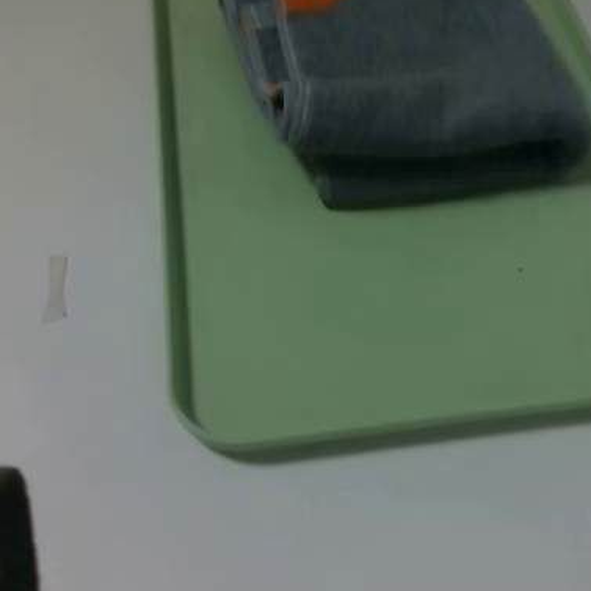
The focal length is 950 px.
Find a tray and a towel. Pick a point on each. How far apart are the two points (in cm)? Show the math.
Tray: pixel (323, 325), depth ≈ 46.1 cm
Towel: pixel (414, 82), depth ≈ 50.4 cm
Gap in the image plane ≈ 13.5 cm
Depth gap = 50.4 - 46.1 = 4.3 cm
Total distance = √(gap in the image plane² + depth gap²) = √(13.5² + 4.3²) = 14.2 cm
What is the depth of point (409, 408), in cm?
43.5
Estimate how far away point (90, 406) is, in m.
0.428
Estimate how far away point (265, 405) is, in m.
0.433
